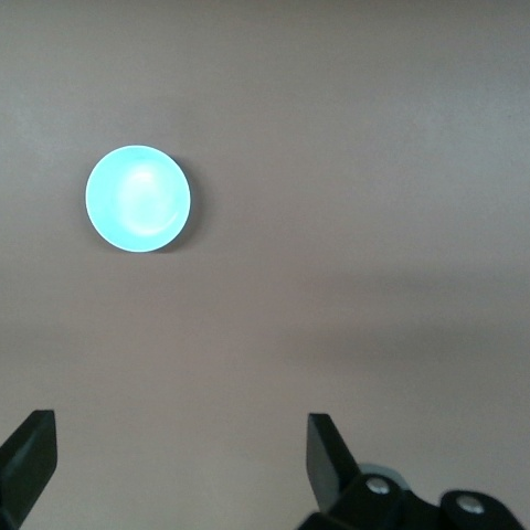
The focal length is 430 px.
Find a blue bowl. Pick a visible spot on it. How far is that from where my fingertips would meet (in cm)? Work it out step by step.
Where the fingertips would meet: pixel (185, 422), depth ≈ 16.4 cm
Blue bowl: pixel (138, 198), depth ≈ 52.2 cm
Ahead = object depth - fingertip depth = 52.2 - 16.4 = 35.8 cm
Right of the fingertips ≈ -8.1 cm
Down from the fingertips ≈ -14.3 cm
Straight-line distance = √(ahead² + right² + down²) = √(35.8² + (-8.1)² + (-14.3)²) = 39.4 cm
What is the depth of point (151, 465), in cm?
58.3
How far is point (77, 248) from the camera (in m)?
0.540
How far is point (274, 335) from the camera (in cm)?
54.4
